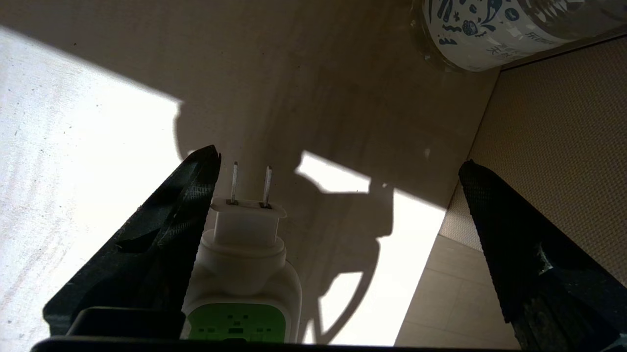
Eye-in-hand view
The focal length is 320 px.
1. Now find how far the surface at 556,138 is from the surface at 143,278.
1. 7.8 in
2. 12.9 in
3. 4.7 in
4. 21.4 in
1
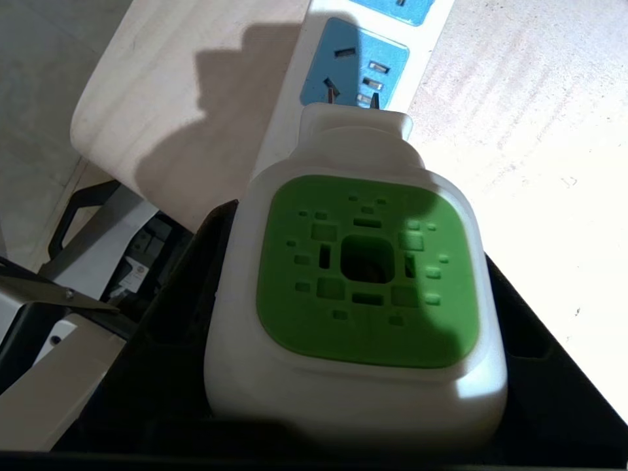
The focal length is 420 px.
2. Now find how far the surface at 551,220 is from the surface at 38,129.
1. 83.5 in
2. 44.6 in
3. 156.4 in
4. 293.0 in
2
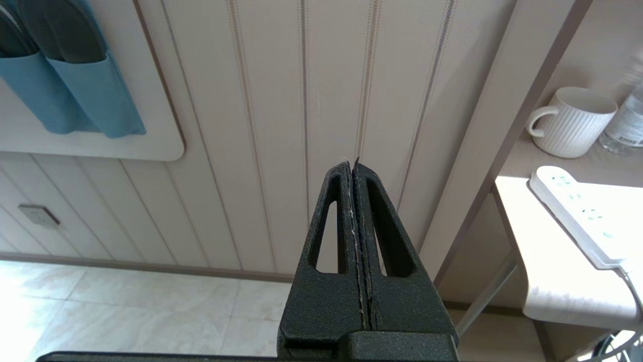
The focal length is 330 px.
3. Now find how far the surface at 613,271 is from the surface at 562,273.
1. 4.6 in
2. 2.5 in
2
